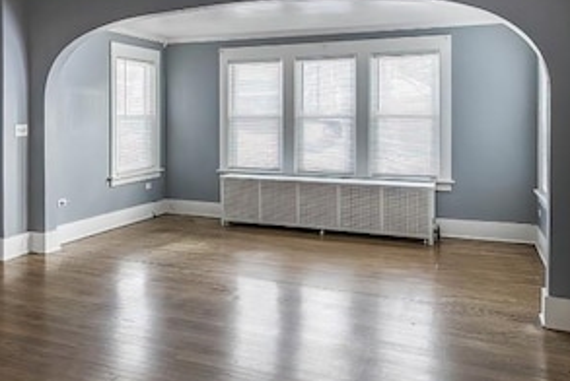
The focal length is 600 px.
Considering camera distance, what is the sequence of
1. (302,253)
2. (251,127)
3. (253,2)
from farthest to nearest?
1. (251,127)
2. (302,253)
3. (253,2)

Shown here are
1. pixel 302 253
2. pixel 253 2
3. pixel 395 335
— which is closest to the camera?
pixel 395 335

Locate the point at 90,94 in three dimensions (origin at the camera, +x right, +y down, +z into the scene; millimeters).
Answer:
(-2278, -1125, 6664)

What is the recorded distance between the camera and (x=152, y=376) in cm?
314

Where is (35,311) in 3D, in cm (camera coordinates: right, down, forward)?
(-173, 85, 401)

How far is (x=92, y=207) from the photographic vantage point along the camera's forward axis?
6775 mm

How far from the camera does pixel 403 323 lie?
419 cm

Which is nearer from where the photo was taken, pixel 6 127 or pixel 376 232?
pixel 6 127

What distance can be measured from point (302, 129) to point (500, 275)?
302 cm

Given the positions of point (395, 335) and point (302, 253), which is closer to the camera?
point (395, 335)

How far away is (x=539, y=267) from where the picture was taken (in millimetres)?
5928

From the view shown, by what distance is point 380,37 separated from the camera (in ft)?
23.6

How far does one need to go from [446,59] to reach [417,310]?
3542mm

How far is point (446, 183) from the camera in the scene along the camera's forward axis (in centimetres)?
718

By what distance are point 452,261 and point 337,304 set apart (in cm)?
192

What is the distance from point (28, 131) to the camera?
5529mm

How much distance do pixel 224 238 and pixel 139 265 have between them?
1554 millimetres

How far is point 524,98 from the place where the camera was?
6.88 m

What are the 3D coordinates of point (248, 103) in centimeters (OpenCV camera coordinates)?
(-52, -116, 789)

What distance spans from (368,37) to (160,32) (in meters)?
2.58

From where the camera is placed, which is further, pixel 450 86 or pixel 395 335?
pixel 450 86

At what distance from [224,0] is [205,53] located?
327 cm

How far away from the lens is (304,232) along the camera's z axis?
24.0ft
